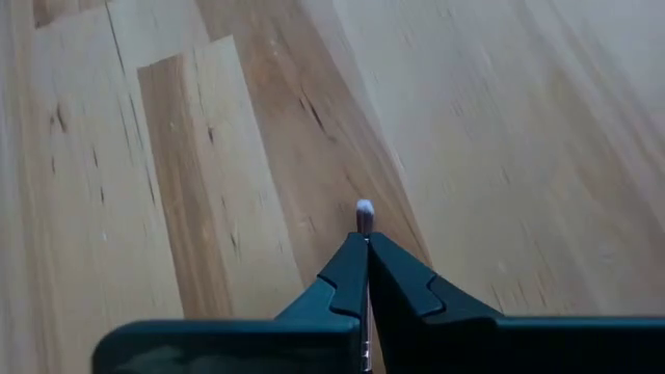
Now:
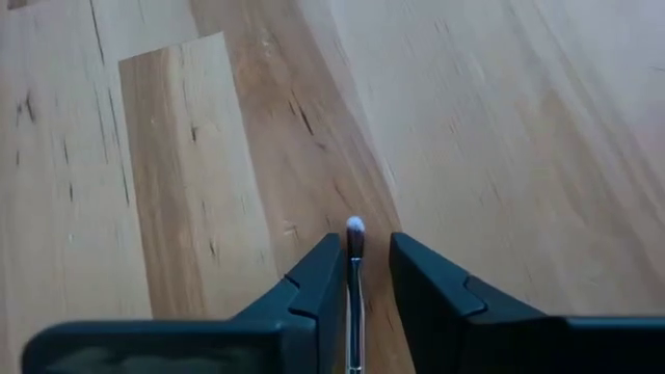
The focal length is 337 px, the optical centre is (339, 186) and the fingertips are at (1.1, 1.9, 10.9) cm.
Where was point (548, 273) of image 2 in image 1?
[562, 253]
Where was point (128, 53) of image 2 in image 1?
[145, 61]
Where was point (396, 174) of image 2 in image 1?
[405, 162]
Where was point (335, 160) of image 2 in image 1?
[345, 151]
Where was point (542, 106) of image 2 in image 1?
[550, 87]
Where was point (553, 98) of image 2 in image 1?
[560, 78]
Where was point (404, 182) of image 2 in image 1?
[413, 167]
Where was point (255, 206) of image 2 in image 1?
[271, 200]
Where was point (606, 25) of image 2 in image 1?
out of view
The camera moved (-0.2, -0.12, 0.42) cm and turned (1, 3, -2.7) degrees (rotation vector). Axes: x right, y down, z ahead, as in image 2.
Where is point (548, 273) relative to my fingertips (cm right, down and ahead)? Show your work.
Match in image 1: (562, 253)
Lens distortion: small
Without the rotation = (562, 253) rotated by (-1, -3, 2.7) degrees = (535, 267)
Disparity in x = 535 - 548 = -13 px
Pixels from centre = 535 - 339 = 196 px
Depth = (focal length × move right - pixels from centre × move ahead) / disparity = (337 × (-0.2) - 196 × 0.42) / (-13) = (-67.4 - 82.32) / (-13) = -149.72 / (-13) = 11.5 cm
Right of the camera = (x - centre x) × depth / focal length = (548 - 339) × 11.5 / 337 = 7.1 cm
Down from the camera = (y - centre y) × depth / focal length = (273 - 186) × 11.5 / 337 = 3.0 cm
Offset = (right, down, depth) - fingertips = (7.1, 3.0, 11.5) - (1.1, 1.9, 10.9) = (6.0, 1.1, 0.6) cm
Between the fingers? no
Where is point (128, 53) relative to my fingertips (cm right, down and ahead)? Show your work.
Match in image 1: (145, 61)
Lens distortion: small
Without the rotation = (145, 61) rotated by (-1, -3, 2.7) degrees = (128, 54)
Disparity in y = 54 - 53 = 1 px, too small to triangulate
Depth ≈ 13.4 cm
Right of the camera ≈ -8.5 cm
Down from the camera ≈ -5.4 cm
Offset = (right, down, depth) - fingertips = (-8.5, -5.4, 13.4) - (1.1, 1.9, 10.9) = (-9.6, -7.3, 2.5) cm
Between the fingers? no
